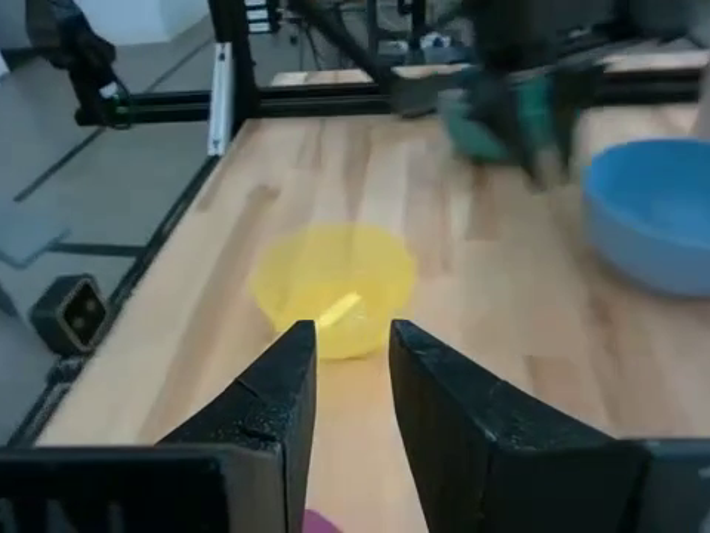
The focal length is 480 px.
- Which is closer to where the photo was taken from, the spot at pixel (431, 268) or the spot at pixel (528, 356)?
- the spot at pixel (528, 356)
- Which is closer to where the photo was taken from, the spot at pixel (596, 459) or the spot at pixel (366, 471)?
- the spot at pixel (596, 459)
- Which is closer to where the photo was taken from, the spot at pixel (277, 101) or the spot at pixel (400, 276)?
- the spot at pixel (400, 276)
- depth of the spot at pixel (79, 279)
Use cm.
- 34.3 cm
- Work out how far the spot at pixel (431, 268) is from the spot at pixel (366, 471). Use cm.
- 18.7 cm
- Tell me how far it is between the spot at pixel (596, 459) and the spot at pixel (277, 101). Use cm.
- 70.8 cm
- Length of the straight line joining the spot at pixel (79, 279) and the spot at pixel (400, 276) in cm?
- 24.1 cm
